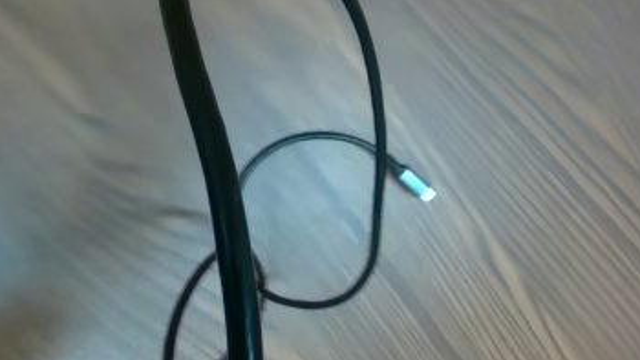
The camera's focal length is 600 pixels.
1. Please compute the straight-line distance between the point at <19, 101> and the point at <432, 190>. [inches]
Approximately 11.0 inches.
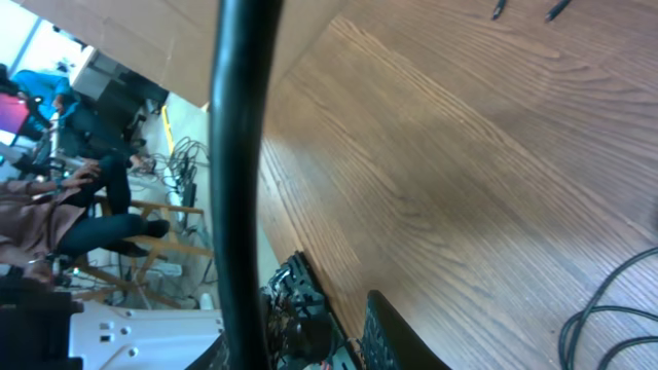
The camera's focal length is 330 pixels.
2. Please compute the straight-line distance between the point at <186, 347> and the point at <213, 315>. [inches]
Approximately 1.9 inches.
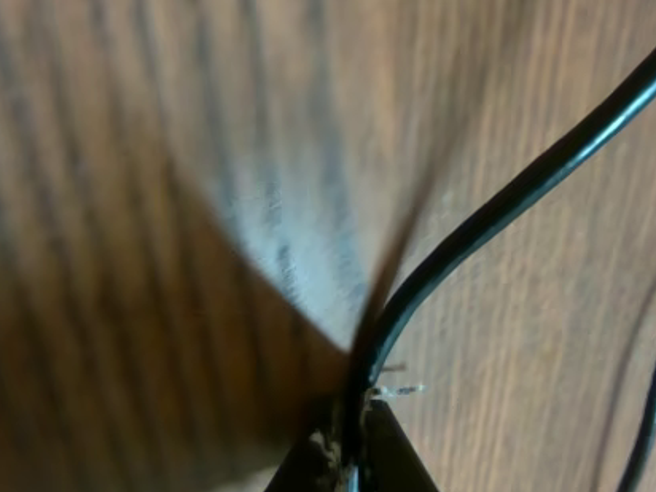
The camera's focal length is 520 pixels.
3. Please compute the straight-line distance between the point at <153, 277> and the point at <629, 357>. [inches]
Approximately 5.3 inches.
